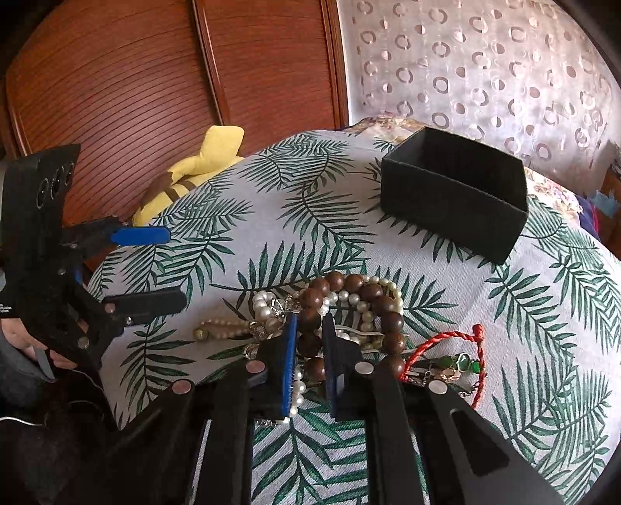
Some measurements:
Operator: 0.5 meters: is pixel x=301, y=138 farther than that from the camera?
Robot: No.
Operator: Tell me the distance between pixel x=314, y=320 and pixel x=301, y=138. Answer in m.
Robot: 0.367 meters.
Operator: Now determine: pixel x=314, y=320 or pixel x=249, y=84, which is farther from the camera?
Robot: Pixel x=249, y=84.
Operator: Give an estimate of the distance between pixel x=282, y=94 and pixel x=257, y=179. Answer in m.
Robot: 0.837 meters.
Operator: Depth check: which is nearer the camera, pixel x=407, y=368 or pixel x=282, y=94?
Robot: Pixel x=407, y=368.
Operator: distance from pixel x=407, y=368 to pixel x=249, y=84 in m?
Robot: 1.000 meters.
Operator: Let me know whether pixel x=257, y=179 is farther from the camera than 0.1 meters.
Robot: Yes.
